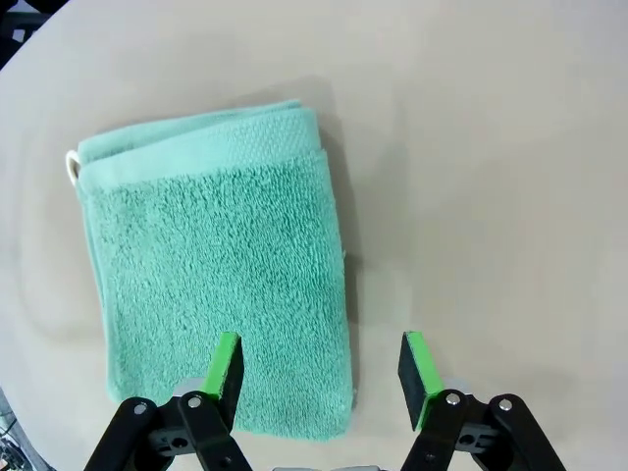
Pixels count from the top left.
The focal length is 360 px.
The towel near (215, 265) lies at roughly 174 mm from the camera.
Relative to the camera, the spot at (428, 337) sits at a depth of 172 mm.
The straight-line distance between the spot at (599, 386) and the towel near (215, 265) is 228 mm.
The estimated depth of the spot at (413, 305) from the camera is 171 mm.
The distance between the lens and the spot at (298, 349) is 170 mm.
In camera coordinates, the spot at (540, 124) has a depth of 132 mm.
